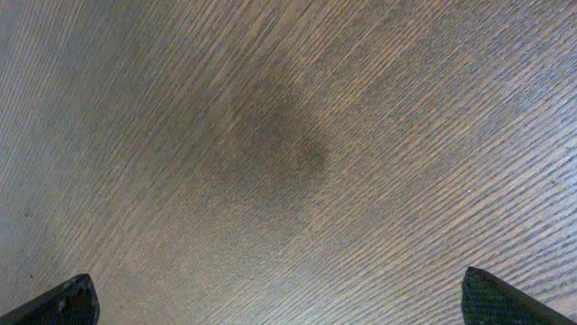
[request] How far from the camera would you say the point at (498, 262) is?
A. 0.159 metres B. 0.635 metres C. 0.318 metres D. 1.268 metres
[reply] A.
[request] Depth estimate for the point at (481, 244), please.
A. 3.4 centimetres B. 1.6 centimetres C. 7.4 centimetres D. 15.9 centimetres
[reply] D.
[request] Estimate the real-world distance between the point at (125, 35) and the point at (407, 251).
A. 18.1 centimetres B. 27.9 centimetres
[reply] A.
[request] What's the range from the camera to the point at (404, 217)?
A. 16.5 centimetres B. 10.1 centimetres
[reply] A.
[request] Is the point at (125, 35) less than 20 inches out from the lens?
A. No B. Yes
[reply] B.
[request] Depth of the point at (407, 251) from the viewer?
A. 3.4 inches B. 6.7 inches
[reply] B.
